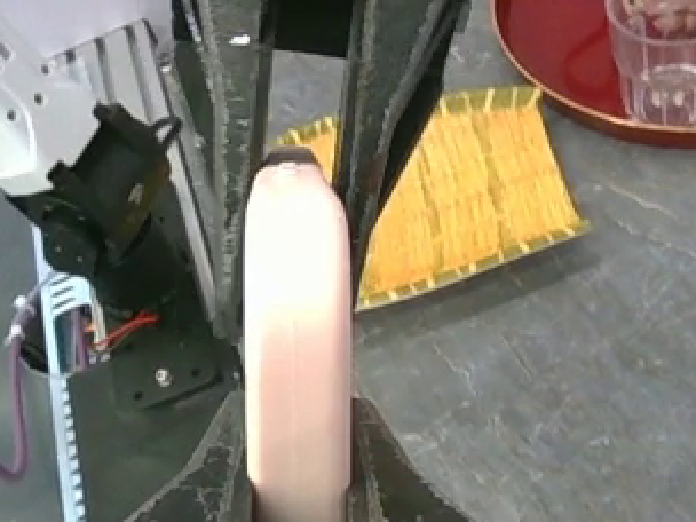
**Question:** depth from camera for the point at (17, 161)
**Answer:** 48.2 cm from the camera.

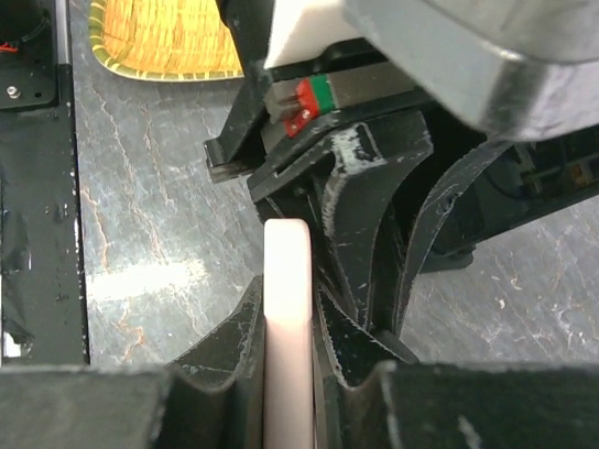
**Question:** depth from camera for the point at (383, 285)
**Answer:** 16.2 cm from the camera.

